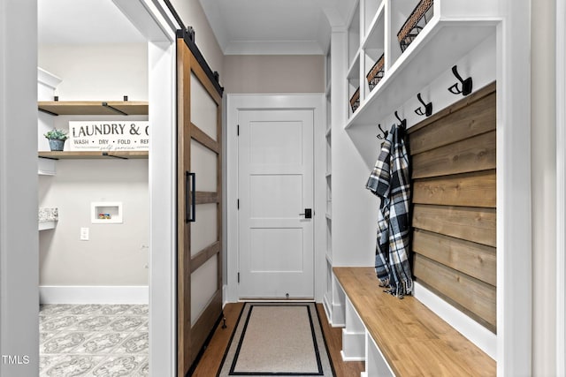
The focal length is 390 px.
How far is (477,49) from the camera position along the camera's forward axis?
137 centimetres

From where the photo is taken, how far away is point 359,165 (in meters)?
3.19

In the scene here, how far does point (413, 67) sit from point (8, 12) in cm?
136

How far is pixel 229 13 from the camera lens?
11.1 ft

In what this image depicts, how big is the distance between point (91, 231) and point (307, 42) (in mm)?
2794

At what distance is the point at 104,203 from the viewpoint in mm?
3523

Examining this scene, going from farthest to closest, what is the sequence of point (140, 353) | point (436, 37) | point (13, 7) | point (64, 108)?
1. point (64, 108)
2. point (140, 353)
3. point (436, 37)
4. point (13, 7)

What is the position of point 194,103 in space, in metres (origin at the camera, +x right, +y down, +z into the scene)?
(-0.58, -0.55, 2.53)

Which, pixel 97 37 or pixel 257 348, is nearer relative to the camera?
pixel 257 348

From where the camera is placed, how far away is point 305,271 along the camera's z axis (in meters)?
4.07

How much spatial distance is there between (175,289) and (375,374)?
113 centimetres

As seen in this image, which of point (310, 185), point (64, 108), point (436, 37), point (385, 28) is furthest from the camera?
point (310, 185)

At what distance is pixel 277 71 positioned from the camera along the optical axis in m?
4.07

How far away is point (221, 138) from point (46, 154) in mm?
1495

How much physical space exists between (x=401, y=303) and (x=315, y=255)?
2.04 meters

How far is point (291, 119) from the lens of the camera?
13.4 feet

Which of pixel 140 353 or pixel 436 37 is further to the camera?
pixel 140 353

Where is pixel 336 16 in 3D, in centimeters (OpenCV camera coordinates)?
(45, -145, 327)

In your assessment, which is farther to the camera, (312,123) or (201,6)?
(312,123)

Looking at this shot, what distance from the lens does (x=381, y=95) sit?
2.06 metres

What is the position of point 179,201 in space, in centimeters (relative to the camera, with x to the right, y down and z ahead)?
(-58, 7, 216)

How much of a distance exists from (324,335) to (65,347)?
1844mm

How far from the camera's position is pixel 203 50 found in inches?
120
